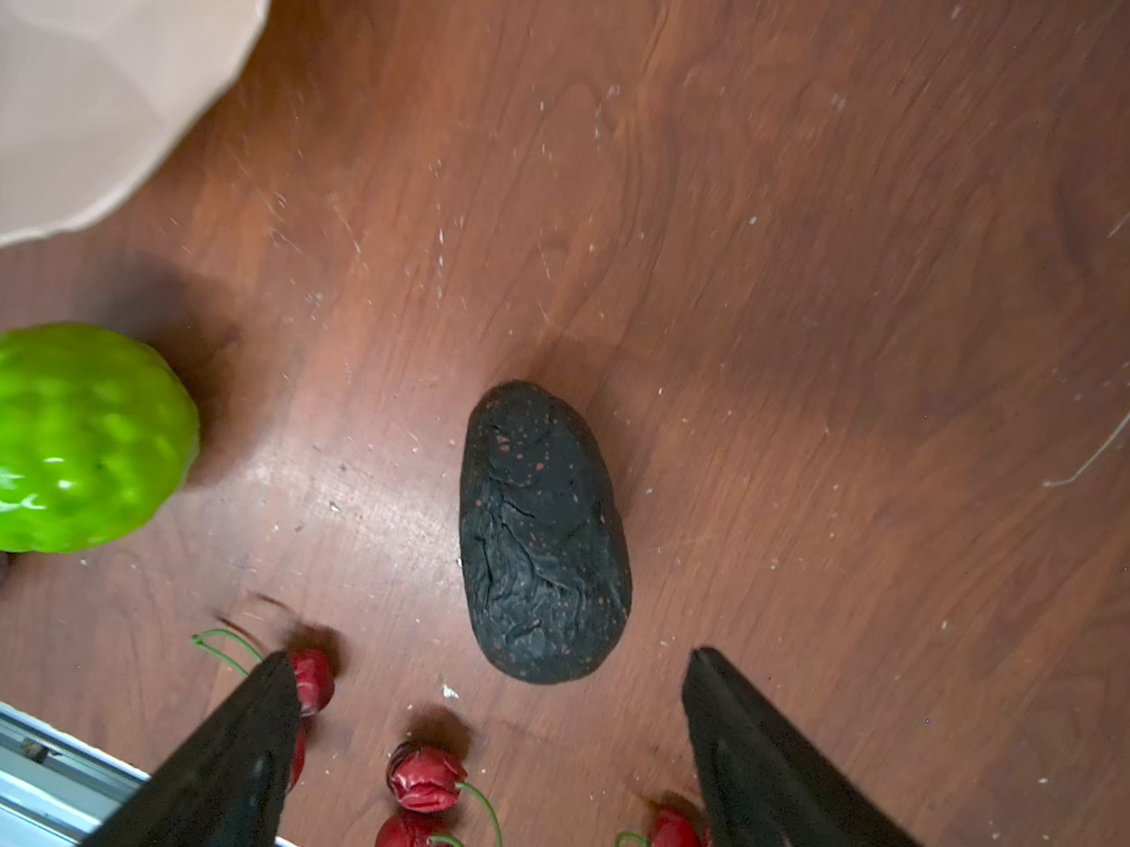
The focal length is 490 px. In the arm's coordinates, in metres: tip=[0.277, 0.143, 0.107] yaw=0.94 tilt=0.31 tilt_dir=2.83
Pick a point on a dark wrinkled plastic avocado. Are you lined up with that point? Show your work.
Dark wrinkled plastic avocado: pixel (544, 534)
Where the gripper would land: (505, 545)
Offset right in the picture ≈ 0.011 m
Offset up in the picture ≈ 0.003 m
Picture right, in the arm's axes = (cos(yaw), sin(yaw)) = (cos(0.94), sin(0.94)) = (0.590, 0.808)
Picture up, in the arm's axes = (-sin(yaw), cos(yaw)) = (-0.808, 0.590)
Move = offset right × picture right + offset up × picture up = 0.011 × (0.590, 0.808) + 0.003 × (-0.808, 0.590) = (0.004, 0.011) m
Target = tip + move = (0.277, 0.143) + (0.004, 0.011) = (0.281, 0.154) m
Distance to move = √(0.004² + 0.011²) = 0.012 m
Lined up (within 0.02 m)? 0.012 < 0.02, so yes
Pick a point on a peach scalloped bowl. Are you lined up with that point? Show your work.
Peach scalloped bowl: pixel (7, 120)
Where the gripper would land: (505, 545)
Offset right in the picture ≈ -0.184 m
Offset up in the picture ≈ 0.126 m
Picture right, in the arm's axes = (cos(yaw), sin(yaw)) = (cos(0.94), sin(0.94)) = (0.590, 0.808)
Picture up, in the arm's axes = (-sin(yaw), cos(yaw)) = (-0.808, 0.590)
Move = offset right × picture right + offset up × picture up = -0.184 × (0.590, 0.808) + 0.126 × (-0.808, 0.590) = (-0.210, -0.074) m
Target = tip + move = (0.277, 0.143) + (-0.210, -0.074) = (0.067, 0.069) m
Distance to move = √((-0.210)² + (-0.074)²) = 0.223 m
Lined up (within 0.02 m)? 0.223 ≥ 0.02, so no
